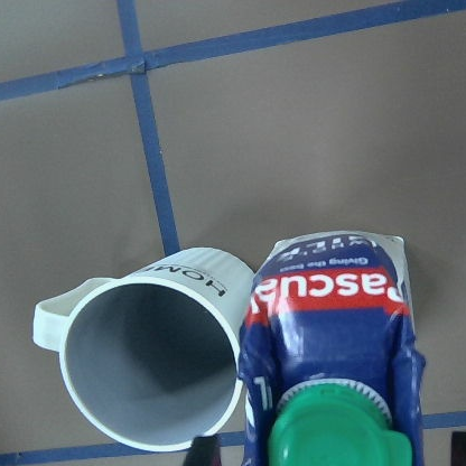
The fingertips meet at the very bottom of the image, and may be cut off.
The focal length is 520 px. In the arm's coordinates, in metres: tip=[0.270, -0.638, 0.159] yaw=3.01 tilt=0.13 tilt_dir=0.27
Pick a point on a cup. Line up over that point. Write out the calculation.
Cup: at (145, 341)
Where the gripper would land: (335, 460)
Gap right in the image ≈ -0.118 m
Gap up in the image ≈ -0.003 m
Image right, in the arm's axes = (cos(yaw), sin(yaw)) = (cos(3.01), sin(3.01)) = (-0.991, 0.131)
Image up, in the arm's axes = (-sin(yaw), cos(yaw)) = (-0.131, -0.991)
Move = gap right * image right + gap up * image up = -0.118 * (-0.991, 0.131) + (-0.003) * (-0.131, -0.991) = (0.117, -0.012) m
Target = tip + move = (0.270, -0.638) + (0.117, -0.012) = (0.387, -0.650) m
Length of the move = sqrt(0.117^2 + (-0.012)^2) = 0.118 m
Lined up before the move (within 0.02 m)? 0.118 >= 0.02, so no
